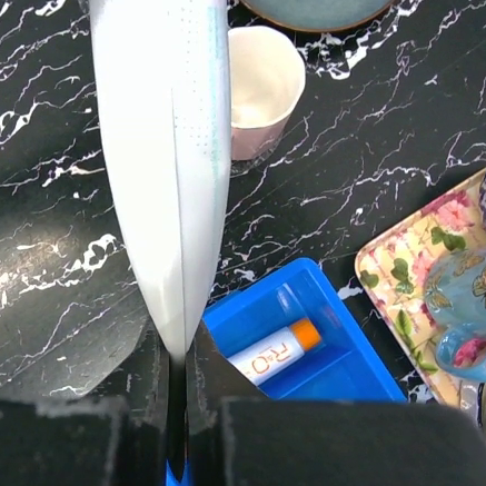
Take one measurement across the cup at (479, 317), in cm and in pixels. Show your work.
True size ≈ 10.5 cm
Opposite edges: (479, 250), (479, 380)
Size in the image = 380 − 250 = 130 px
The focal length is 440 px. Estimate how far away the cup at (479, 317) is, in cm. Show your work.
Depth = focal length × true size ÷ size in the image = 440 × 10.5 ÷ 130 = 35.5 cm
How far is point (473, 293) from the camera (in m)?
0.349
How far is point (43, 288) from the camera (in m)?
0.434
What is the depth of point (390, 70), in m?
0.457
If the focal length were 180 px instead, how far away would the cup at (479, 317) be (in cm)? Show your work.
Depth = focal length × true size ÷ size in the image = 180 × 10.5 ÷ 130 = 14.5 cm
